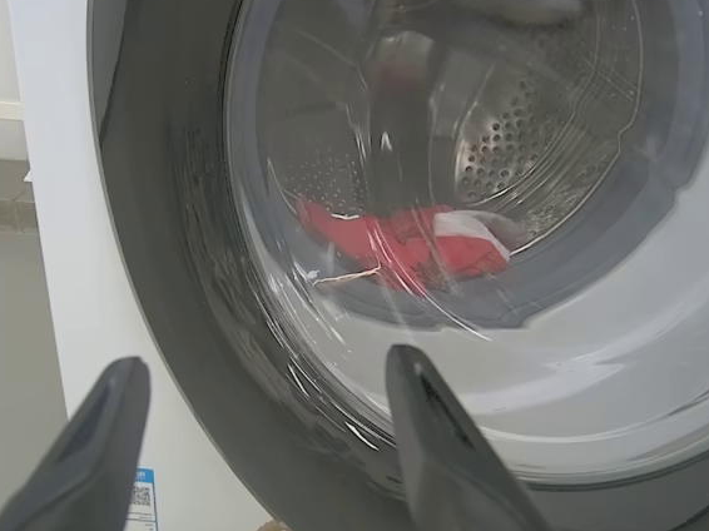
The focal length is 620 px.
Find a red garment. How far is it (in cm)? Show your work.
Location: (382, 244)
Opposite edges: (334, 246), (507, 252)
Apparent size = √((507 - 334)² + (252 - 246)²) = 173 px
Physical size ≈ 13.4 cm
Depth = focal length · physical size / apparent size = 620 · 13.4 / 173 = 48.0 cm
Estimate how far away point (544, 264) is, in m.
0.459
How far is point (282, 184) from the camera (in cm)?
43.4
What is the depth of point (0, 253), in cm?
101.5
